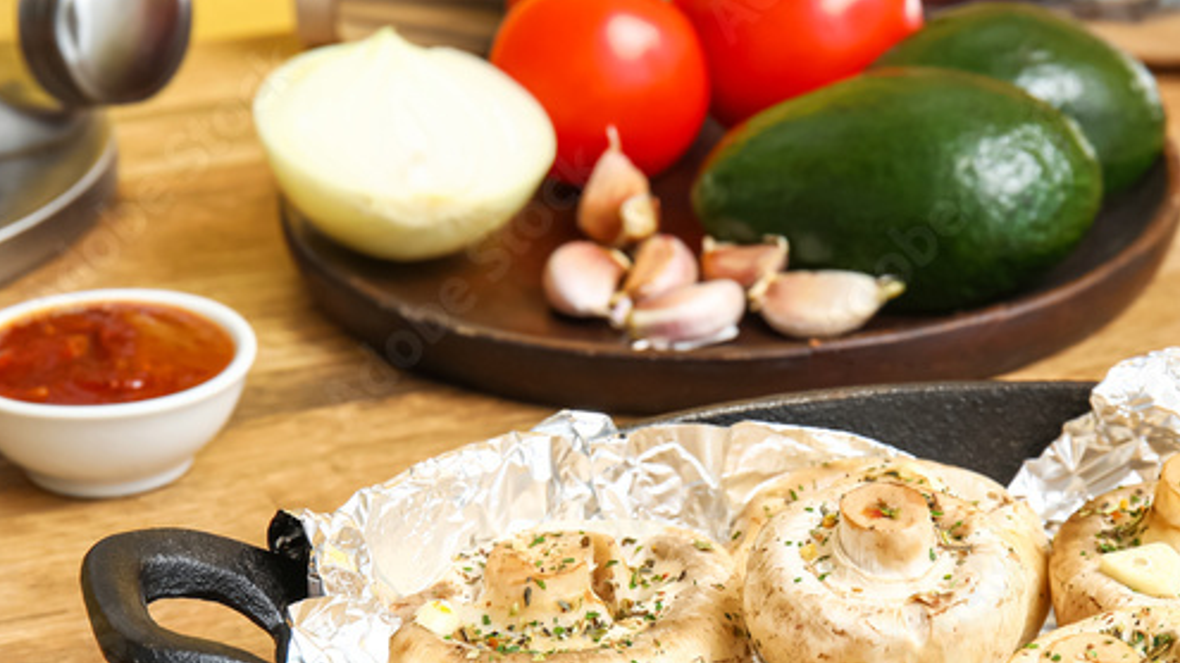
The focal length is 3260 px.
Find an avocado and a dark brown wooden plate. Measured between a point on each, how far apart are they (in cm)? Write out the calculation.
Avocado: pixel (907, 182), depth ≈ 70.6 cm
Dark brown wooden plate: pixel (759, 363), depth ≈ 69.3 cm
Gap across the image ≈ 5.1 cm
Depth gap = 70.6 - 69.3 = 1.3 cm
Straight-line distance = √(gap across the image² + depth gap²) = √(5.1² + 1.3²) = 5.3 cm
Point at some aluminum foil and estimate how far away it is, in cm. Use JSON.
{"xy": [716, 473], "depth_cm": 60.4}
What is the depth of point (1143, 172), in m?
0.772
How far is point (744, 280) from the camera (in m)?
0.716
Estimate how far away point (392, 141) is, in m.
0.728
